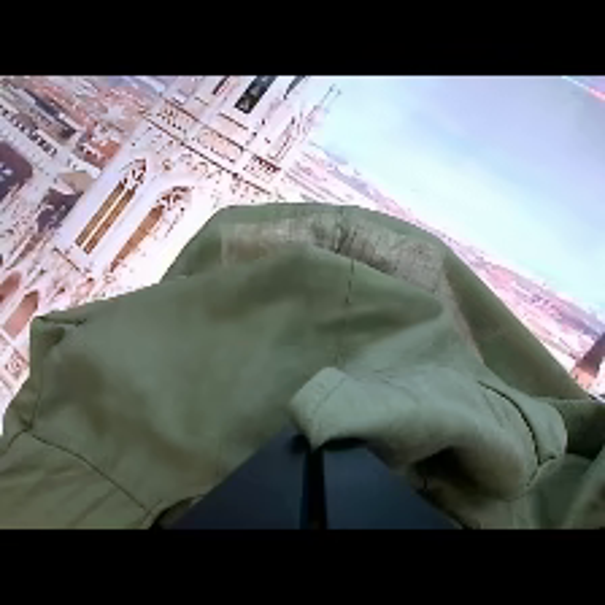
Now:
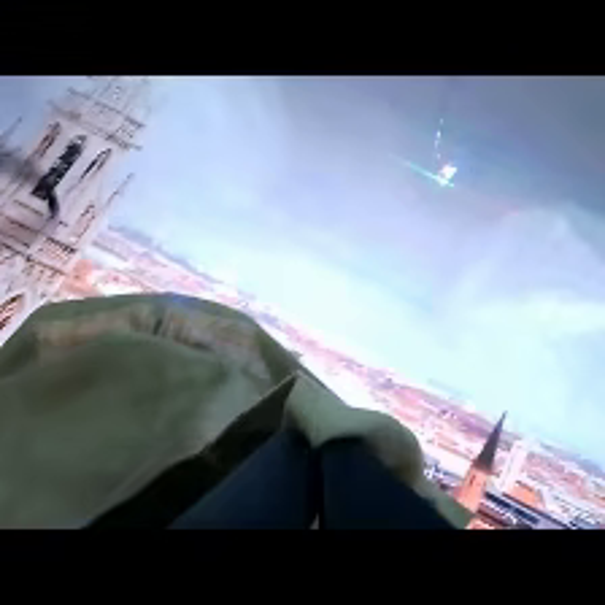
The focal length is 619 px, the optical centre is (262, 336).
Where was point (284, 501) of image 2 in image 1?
on the gripper
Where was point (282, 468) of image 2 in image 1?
on the gripper
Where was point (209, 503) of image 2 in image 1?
on the gripper
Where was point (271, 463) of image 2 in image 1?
on the gripper
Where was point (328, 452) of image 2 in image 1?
on the gripper
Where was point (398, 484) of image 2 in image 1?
on the gripper
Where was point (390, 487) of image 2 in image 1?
on the gripper
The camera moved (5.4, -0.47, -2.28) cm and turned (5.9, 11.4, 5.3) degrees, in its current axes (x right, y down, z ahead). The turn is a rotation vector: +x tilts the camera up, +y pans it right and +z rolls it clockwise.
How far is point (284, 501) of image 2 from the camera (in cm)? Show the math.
Same point in image 1: it moves with the camera, so can't triangulate
Depth by eye ~ 11.5 cm
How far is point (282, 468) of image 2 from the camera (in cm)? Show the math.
Same point in image 1: it moves with the camera, so can't triangulate
Depth by eye ~ 12.7 cm
